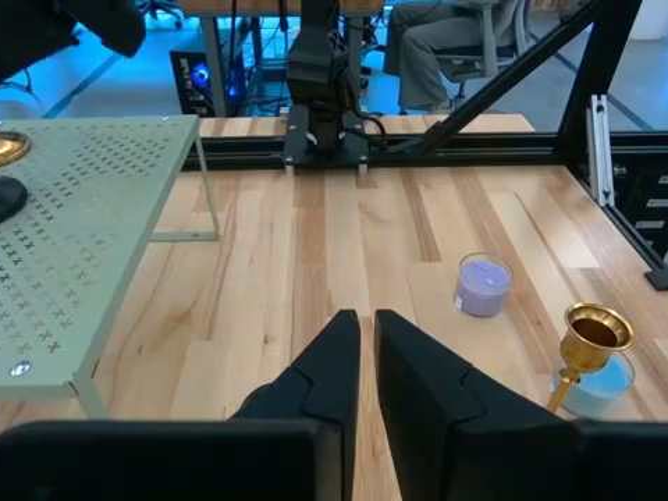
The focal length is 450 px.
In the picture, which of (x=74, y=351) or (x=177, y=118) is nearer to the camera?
(x=74, y=351)

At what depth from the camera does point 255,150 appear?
2.297 ft

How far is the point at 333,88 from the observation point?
59.5 centimetres

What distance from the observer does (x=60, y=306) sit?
0.26 metres

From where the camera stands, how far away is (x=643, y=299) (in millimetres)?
472

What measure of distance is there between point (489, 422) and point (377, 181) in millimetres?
611

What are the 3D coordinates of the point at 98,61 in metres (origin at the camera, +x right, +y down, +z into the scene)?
(-1.876, -1.499, 3.541)

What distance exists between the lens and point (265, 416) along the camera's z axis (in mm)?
58

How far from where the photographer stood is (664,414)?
14.59 inches

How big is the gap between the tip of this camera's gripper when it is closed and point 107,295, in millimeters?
210

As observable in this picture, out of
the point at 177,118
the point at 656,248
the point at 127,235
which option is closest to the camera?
the point at 127,235

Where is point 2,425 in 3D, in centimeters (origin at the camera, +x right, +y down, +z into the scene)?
(-27.5, 14.4, 36.3)

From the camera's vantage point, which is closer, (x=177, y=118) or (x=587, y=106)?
(x=177, y=118)

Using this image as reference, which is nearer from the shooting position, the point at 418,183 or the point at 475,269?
the point at 475,269

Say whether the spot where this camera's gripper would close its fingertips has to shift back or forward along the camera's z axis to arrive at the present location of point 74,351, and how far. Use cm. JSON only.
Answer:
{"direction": "forward", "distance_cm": 12.3}

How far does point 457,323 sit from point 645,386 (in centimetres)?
16.6

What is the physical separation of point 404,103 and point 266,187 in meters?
1.78

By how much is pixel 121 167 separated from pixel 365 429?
0.30 meters

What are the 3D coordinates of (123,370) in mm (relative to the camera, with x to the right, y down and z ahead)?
(-193, 110, 406)

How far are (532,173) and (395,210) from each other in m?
0.23

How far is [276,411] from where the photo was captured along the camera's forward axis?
6.0 cm

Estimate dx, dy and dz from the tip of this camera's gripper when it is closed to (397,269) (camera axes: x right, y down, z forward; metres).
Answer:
(0.063, 0.001, 0.401)

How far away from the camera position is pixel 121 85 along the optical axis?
10.274ft

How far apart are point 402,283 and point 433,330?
70 millimetres

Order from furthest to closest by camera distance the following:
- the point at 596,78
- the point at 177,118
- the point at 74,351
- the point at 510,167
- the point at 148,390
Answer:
the point at 510,167
the point at 596,78
the point at 177,118
the point at 148,390
the point at 74,351

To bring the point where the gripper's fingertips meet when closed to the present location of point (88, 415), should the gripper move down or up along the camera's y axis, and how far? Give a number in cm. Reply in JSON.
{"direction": "down", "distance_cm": 6.9}

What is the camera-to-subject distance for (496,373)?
402 millimetres
